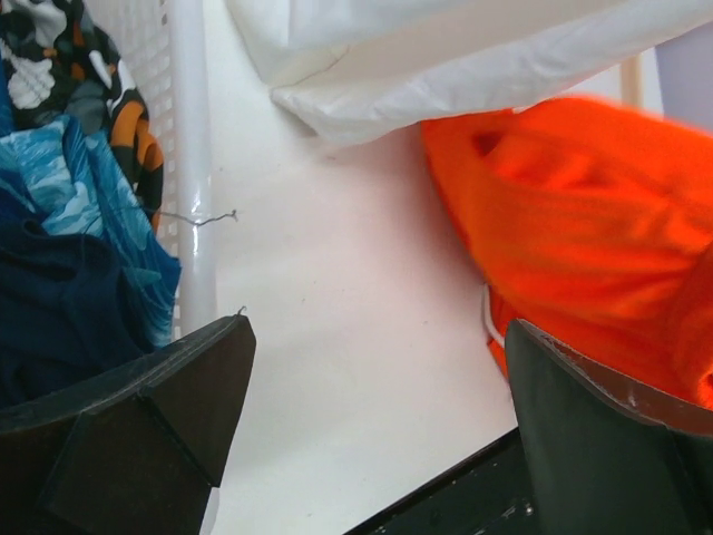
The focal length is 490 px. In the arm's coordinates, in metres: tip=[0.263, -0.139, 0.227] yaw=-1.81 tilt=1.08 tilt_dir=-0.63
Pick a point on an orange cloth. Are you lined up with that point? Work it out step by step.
Orange cloth: pixel (652, 244)
Spot straight below the gripper: (200, 313)
Error right in the picture ≈ 0.197 m
Error up in the picture ≈ 0.043 m
Picture right, in the arm's axes = (cos(yaw), sin(yaw)) = (cos(-1.81), sin(-1.81)) = (-0.237, -0.972)
Picture up, in the arm's axes = (-sin(yaw), cos(yaw)) = (0.972, -0.237)
Move = error right · picture right + error up · picture up = 0.197 · (-0.237, -0.972) + 0.043 · (0.972, -0.237) = (-0.005, -0.202) m
Goal = tip + move = (0.263, -0.139) + (-0.005, -0.202) = (0.258, -0.341) m
Length of the move = √((-0.005)² + (-0.202)²) = 0.202 m
Lined up (within 0.02 m)? 0.202 ≥ 0.02, so no
